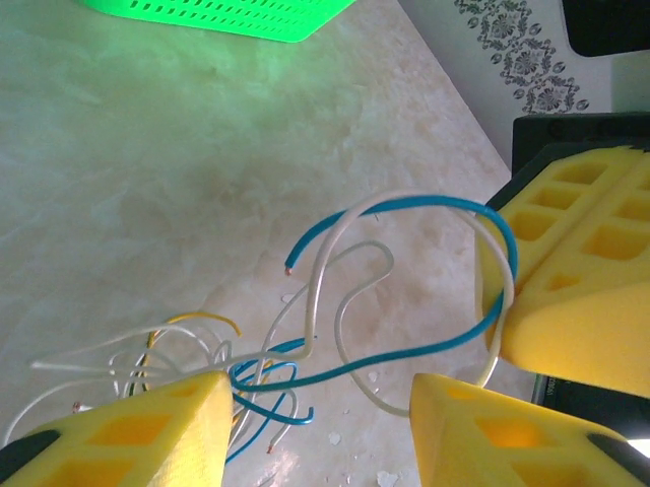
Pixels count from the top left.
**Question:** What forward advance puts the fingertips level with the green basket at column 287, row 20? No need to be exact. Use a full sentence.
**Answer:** The forward distance from the fingertips along the approach axis to the green basket is 25 cm.

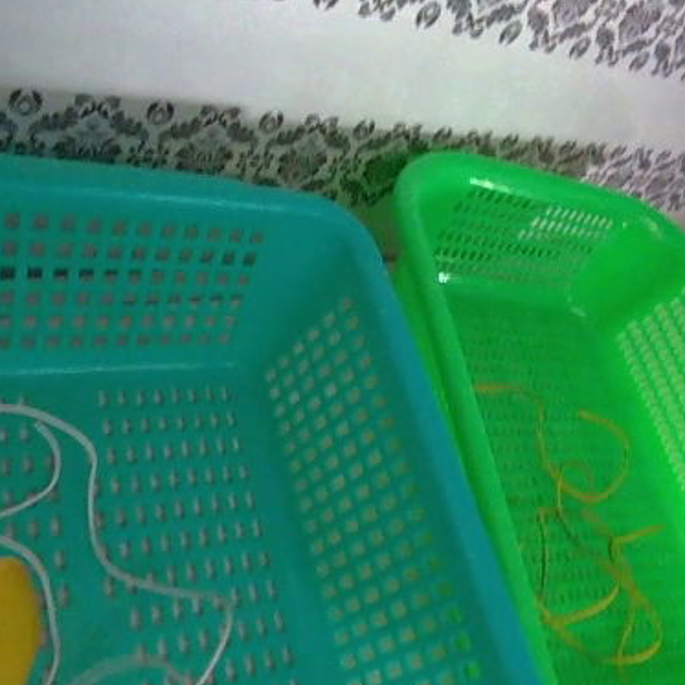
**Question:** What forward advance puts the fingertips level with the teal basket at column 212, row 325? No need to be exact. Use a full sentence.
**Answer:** The forward distance from the fingertips along the approach axis to the teal basket at column 212, row 325 is 27 cm.

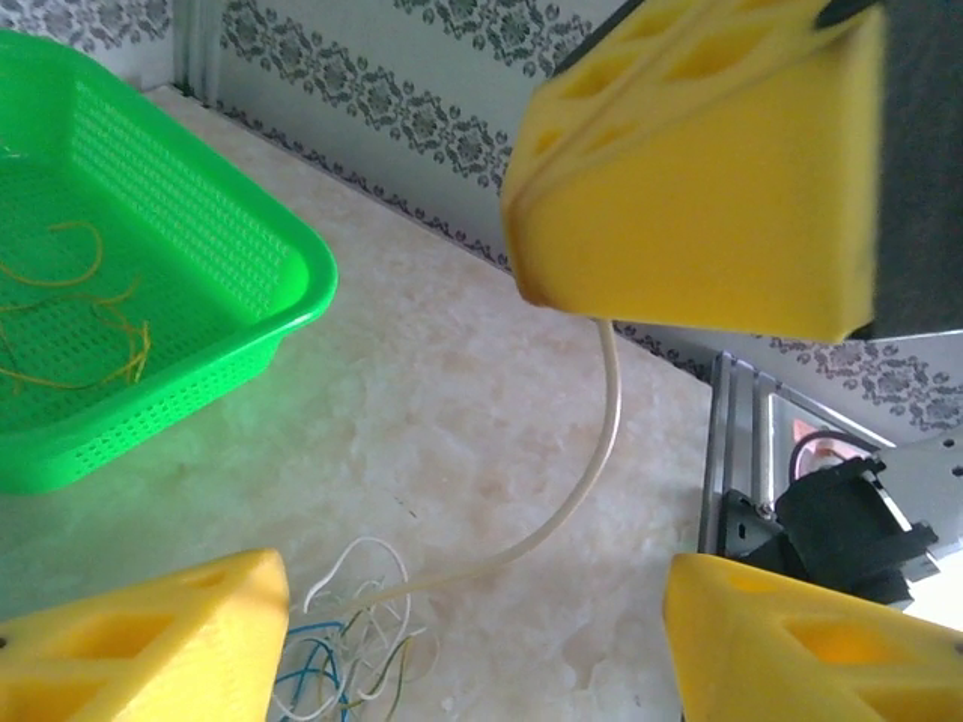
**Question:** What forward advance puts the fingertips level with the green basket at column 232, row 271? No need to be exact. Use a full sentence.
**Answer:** The forward distance from the fingertips along the approach axis to the green basket is 38 cm.

